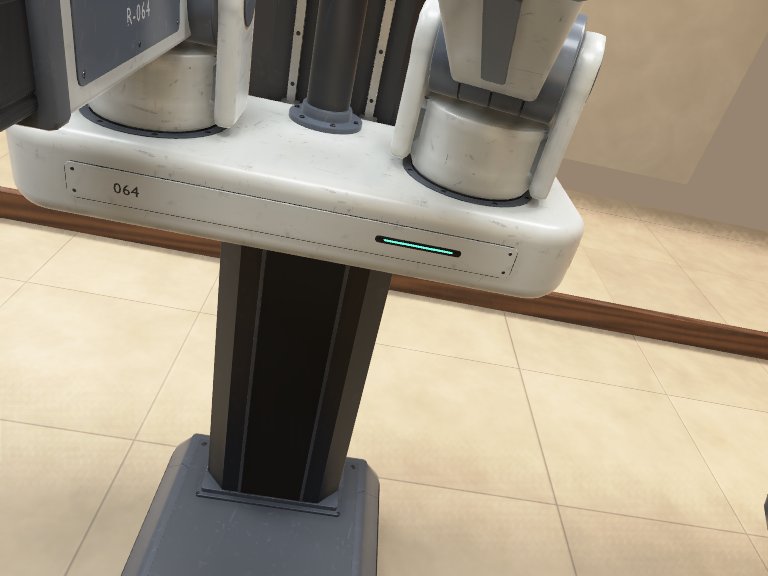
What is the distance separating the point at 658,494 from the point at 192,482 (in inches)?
55.16

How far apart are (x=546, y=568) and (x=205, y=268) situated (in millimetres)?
1608

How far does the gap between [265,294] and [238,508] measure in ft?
1.682

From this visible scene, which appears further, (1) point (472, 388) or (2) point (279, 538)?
(1) point (472, 388)

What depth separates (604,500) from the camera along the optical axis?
1.692m

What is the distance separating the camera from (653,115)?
14.507 ft

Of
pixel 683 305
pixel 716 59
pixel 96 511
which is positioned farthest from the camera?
pixel 716 59

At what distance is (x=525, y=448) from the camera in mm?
1804

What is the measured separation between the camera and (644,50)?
13.676 ft

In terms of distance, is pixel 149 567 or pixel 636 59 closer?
pixel 149 567

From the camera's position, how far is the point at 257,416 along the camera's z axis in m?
1.028

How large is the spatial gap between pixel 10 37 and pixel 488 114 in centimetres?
41.9

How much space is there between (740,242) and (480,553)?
3.343m

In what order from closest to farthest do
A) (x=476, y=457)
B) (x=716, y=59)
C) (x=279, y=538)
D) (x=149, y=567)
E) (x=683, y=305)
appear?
1. (x=149, y=567)
2. (x=279, y=538)
3. (x=476, y=457)
4. (x=683, y=305)
5. (x=716, y=59)

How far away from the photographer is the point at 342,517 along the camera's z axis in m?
1.168

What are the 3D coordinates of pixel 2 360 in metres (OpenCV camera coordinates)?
(-1.121, 0.213, 1.663)

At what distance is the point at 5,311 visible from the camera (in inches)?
72.22

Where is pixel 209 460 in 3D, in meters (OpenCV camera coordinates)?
(-0.355, 0.351, 1.150)

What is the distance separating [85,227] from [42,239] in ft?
0.521

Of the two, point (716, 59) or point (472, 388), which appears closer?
point (472, 388)

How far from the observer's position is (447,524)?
1.511 metres

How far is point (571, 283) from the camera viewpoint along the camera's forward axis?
9.228 ft

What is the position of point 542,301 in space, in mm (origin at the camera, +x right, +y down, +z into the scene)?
(682, 58, 2434)
